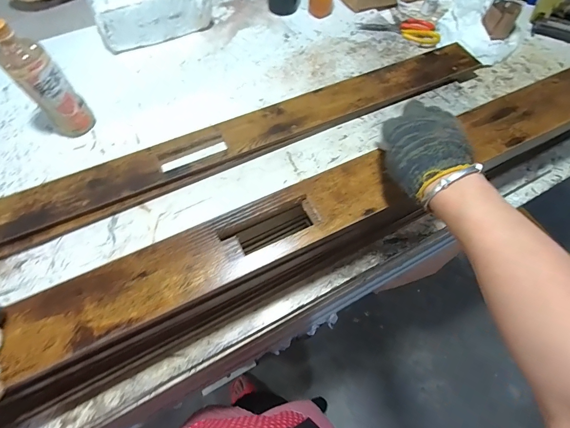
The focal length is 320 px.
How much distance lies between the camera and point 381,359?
1.26 metres

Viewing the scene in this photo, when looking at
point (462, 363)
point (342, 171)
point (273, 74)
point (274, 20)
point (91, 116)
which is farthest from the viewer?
point (462, 363)

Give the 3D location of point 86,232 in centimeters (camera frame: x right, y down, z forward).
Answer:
(-33.1, 3.1, 52.6)

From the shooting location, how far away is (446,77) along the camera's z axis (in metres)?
0.67

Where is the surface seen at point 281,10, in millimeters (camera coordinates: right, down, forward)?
(-8, -518, 803)

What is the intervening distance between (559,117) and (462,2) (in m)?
0.54

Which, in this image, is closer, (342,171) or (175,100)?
(342,171)

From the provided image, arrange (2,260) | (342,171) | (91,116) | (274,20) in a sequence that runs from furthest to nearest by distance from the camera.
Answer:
(274,20) > (91,116) > (2,260) > (342,171)

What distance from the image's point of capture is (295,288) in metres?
0.48

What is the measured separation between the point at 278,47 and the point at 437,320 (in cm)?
115.5

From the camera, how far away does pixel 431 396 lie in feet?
3.86

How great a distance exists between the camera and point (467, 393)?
1.10 metres

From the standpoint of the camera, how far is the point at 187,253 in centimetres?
37.5

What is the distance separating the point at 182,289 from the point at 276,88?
495mm

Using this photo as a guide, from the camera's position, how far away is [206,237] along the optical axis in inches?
15.12

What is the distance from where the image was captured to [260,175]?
57.7 cm

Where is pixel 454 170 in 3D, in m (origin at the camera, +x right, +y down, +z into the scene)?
(0.156, -0.040, 0.291)

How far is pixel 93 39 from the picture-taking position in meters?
0.76

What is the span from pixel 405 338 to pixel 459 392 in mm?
246

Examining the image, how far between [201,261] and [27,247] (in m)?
0.34

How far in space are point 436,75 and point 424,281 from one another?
2.989ft

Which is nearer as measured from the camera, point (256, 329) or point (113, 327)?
point (113, 327)

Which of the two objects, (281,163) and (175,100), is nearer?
(281,163)
